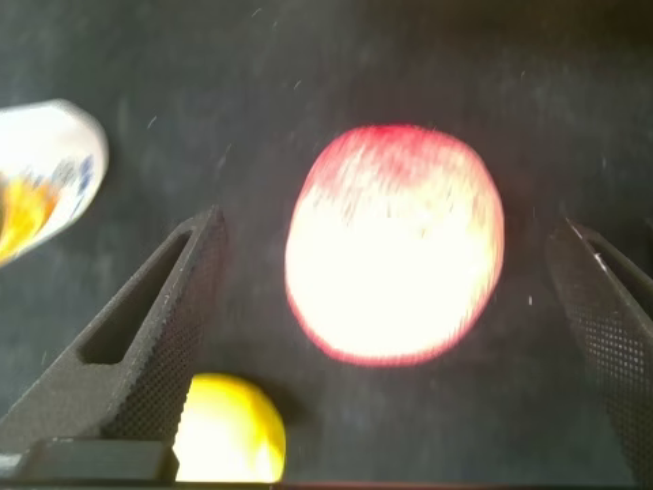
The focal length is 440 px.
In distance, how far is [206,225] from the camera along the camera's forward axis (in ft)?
0.380

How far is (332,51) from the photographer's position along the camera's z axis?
148mm

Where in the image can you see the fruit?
(396, 245)

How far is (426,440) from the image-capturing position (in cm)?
21.8

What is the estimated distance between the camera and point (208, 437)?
0.179 metres

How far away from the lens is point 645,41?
133 mm

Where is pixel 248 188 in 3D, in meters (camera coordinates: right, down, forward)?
(-0.030, -0.022, 0.174)

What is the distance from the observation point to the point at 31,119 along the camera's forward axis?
0.154 meters

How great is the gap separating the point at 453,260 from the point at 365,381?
0.113 metres

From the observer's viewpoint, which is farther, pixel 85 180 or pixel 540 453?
pixel 540 453

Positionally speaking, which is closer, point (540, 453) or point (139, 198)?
point (139, 198)

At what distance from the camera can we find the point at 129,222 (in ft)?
0.616

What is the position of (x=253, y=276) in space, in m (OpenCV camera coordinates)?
(-0.030, 0.013, 0.188)

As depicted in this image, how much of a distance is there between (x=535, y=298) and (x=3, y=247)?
190 millimetres

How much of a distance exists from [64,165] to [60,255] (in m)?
0.063

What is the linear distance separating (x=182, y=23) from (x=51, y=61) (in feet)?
0.174

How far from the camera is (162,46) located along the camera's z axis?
0.155 m

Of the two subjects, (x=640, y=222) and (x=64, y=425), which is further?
(x=640, y=222)
